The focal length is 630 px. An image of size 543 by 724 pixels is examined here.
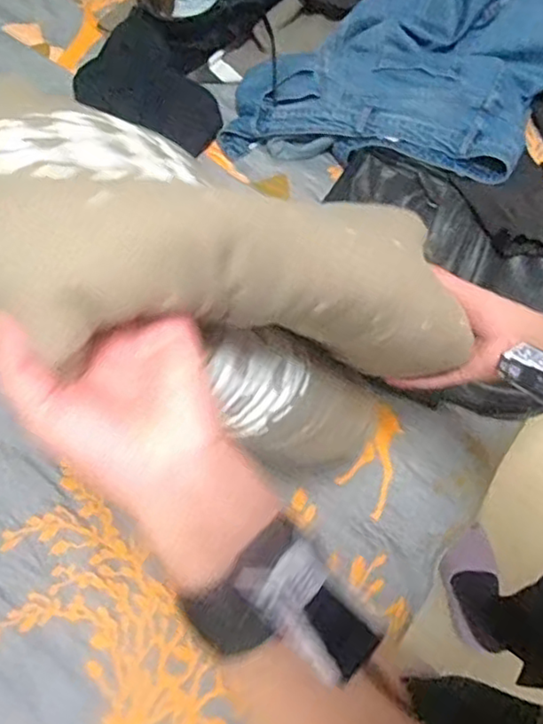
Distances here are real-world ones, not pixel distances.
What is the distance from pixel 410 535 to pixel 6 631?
1.777ft

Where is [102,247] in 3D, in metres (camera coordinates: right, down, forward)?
(-0.080, -0.056, 0.298)

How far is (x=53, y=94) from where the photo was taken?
109.4 centimetres

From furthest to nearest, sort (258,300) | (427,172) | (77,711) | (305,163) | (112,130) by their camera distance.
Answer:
(305,163)
(427,172)
(77,711)
(112,130)
(258,300)

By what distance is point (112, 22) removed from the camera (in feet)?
3.574

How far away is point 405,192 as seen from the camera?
3.036 ft

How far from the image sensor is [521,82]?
94.0 centimetres

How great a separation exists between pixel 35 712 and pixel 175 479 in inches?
28.09

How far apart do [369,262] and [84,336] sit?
217 mm

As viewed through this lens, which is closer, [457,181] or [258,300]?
[258,300]

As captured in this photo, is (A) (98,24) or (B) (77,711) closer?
(B) (77,711)

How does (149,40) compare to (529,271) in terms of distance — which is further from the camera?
(149,40)

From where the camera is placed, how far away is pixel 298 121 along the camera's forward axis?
971mm

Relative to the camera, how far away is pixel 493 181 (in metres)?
0.905

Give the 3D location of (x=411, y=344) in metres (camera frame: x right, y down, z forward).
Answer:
(0.114, -0.017, 0.516)

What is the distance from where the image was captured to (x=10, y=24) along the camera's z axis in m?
1.128

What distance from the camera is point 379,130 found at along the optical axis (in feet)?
3.108

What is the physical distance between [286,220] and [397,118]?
0.660 meters

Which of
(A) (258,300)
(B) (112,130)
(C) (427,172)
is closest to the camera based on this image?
(A) (258,300)

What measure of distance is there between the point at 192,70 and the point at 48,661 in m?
0.913

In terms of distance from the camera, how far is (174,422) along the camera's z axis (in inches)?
11.86

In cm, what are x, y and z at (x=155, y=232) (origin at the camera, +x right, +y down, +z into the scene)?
(-5.7, -6.6, 31.1)

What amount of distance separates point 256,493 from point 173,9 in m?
0.997
